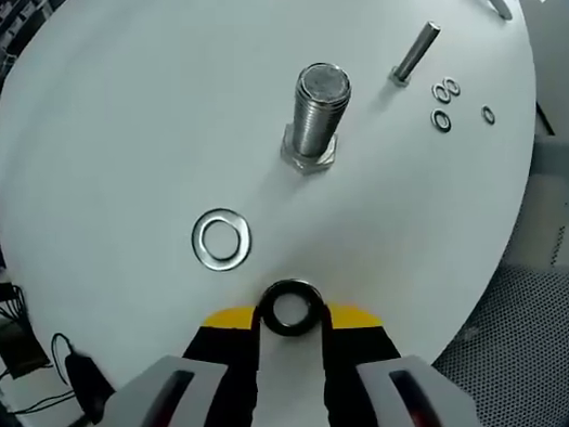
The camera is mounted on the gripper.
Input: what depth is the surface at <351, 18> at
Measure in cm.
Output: That's 14.2 cm.
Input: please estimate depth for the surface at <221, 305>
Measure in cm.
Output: It's roughly 12.6 cm from the lens.
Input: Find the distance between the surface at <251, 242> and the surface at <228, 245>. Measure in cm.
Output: I get 1.4 cm.
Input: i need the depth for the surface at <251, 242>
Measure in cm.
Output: 12.9 cm, roughly.
